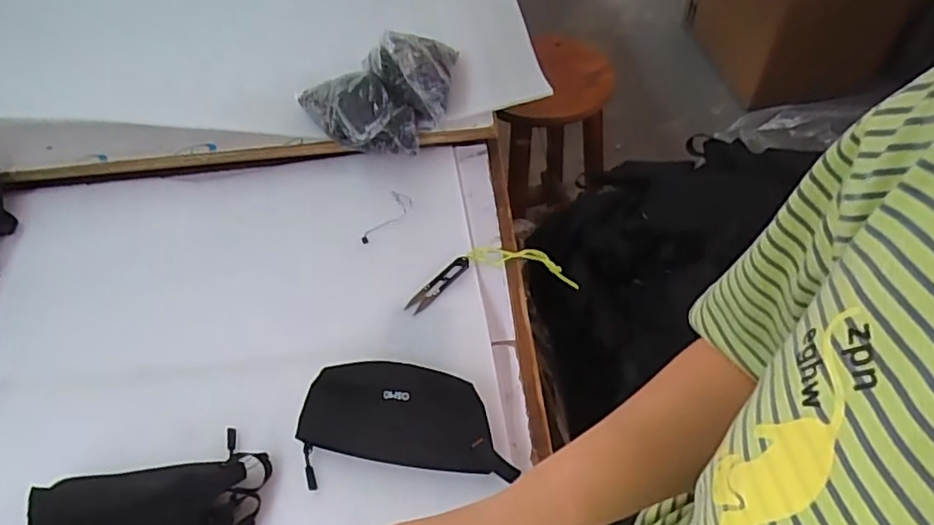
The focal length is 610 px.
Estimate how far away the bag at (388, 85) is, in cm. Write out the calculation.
Endpoints: (297, 96), (448, 96)
Real span: about 20.5 cm
Span in pixels = 448 - 297 = 151 px
Depth = focal length * real span / span in pixels = 610 * 20.5 / 151 = 82.8 cm
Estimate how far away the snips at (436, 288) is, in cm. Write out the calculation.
Endpoints: (408, 309), (465, 255)
Real span: about 9.2 cm
Span in pixels = sqrt((465 - 408)^2 + (309 - 255)^2) = 79 px
Depth = focal length * real span / span in pixels = 610 * 9.2 / 79 = 71.0 cm
